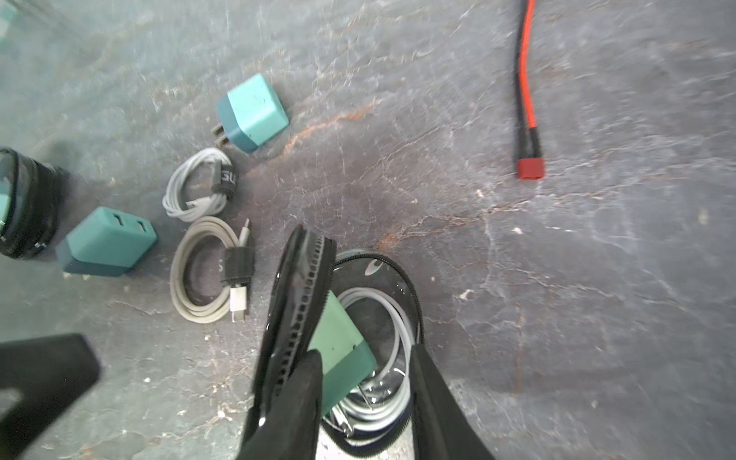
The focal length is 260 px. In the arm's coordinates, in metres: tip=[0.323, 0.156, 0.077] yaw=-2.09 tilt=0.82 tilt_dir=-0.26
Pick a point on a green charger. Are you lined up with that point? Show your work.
Green charger: at (339, 329)
Going straight down, the gripper lands at: (392, 348)
Error right in the picture ≈ -0.023 m
Error up in the picture ≈ 0.011 m
Picture right, in the arm's axes = (cos(yaw), sin(yaw)) = (cos(-2.09), sin(-2.09)) = (-0.496, -0.868)
Picture up, in the arm's axes = (-sin(yaw), cos(yaw)) = (0.868, -0.496)
Move = error right × picture right + error up × picture up = -0.023 × (-0.496, -0.868) + 0.011 × (0.868, -0.496) = (0.021, 0.015) m
Target = tip + move = (0.323, 0.156) + (0.021, 0.015) = (0.344, 0.171) m
Length of the move = √(0.021² + 0.015²) = 0.026 m
Lined up (within 0.02 m)? 0.026 ≥ 0.02, so no
